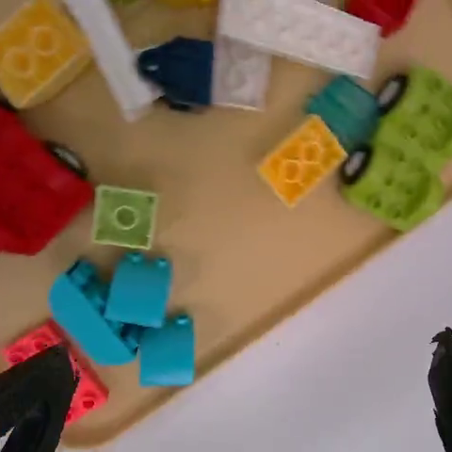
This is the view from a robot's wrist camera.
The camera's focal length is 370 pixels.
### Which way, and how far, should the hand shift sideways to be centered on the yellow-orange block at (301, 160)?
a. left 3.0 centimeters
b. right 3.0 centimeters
b

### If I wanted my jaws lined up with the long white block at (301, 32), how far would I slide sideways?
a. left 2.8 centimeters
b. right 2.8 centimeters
b

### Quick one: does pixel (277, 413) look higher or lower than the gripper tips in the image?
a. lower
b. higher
a

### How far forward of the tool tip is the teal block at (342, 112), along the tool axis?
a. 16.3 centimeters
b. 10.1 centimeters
a

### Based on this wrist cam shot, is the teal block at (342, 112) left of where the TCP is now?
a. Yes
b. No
b

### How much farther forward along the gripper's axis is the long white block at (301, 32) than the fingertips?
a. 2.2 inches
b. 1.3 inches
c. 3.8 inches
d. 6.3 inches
d

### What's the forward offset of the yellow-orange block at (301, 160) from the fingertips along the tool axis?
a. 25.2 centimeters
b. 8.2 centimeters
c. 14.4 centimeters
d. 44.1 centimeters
c

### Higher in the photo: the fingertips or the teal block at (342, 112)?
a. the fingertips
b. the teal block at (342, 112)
b

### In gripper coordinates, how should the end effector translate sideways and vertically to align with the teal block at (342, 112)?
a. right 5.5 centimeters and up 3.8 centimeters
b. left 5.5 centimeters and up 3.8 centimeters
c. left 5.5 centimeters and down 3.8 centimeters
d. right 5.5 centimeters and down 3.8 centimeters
a

